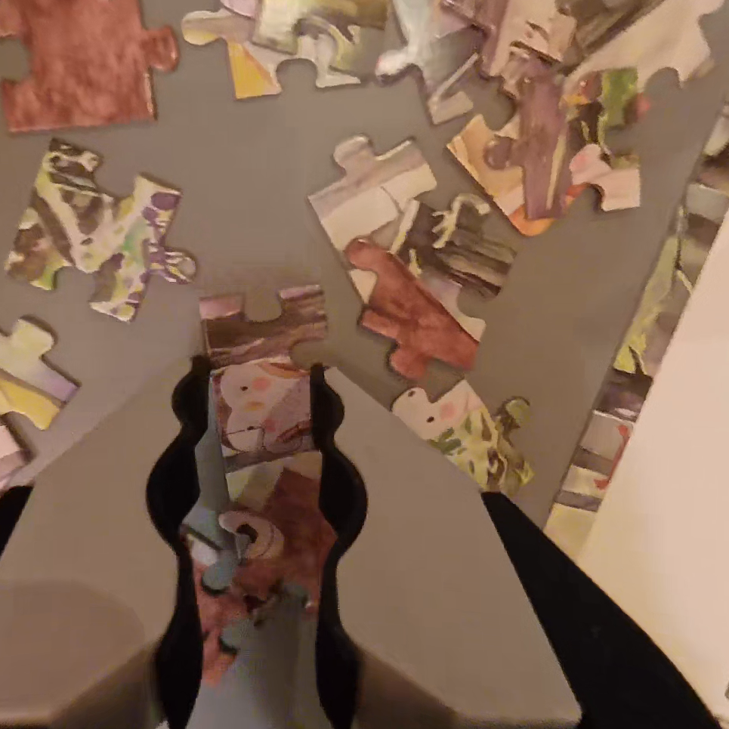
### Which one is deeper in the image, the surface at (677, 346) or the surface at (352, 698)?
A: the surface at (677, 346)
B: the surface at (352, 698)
A

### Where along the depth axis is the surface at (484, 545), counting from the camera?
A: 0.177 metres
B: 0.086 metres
B

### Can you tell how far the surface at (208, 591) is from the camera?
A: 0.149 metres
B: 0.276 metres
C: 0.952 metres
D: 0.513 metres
A

